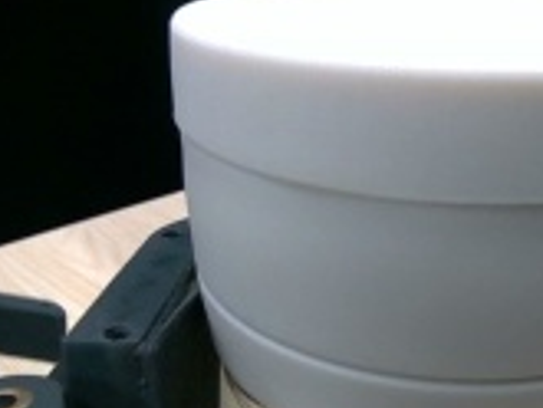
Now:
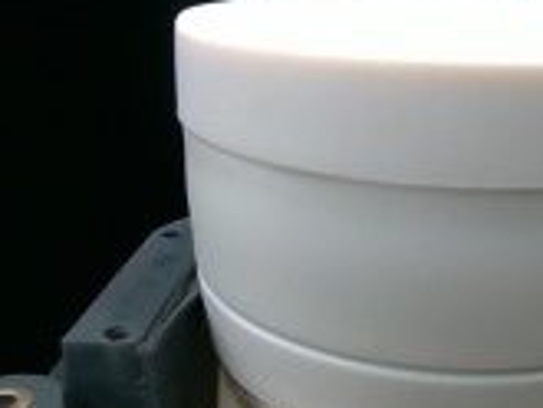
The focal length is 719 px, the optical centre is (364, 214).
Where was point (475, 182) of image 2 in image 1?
moved
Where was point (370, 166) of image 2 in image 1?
moved
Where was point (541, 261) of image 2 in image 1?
moved
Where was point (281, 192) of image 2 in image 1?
moved
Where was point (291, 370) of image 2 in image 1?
moved
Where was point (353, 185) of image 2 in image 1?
moved
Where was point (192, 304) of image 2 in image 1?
on the gripper
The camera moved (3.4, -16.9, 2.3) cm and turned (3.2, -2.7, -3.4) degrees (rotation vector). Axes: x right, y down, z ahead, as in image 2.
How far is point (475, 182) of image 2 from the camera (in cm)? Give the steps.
In image 1: it moved, so can't triangulate
Estimated depth ≈ 5.8 cm
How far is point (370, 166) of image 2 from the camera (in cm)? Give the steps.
In image 1: it moved, so can't triangulate
Estimated depth ≈ 5.8 cm
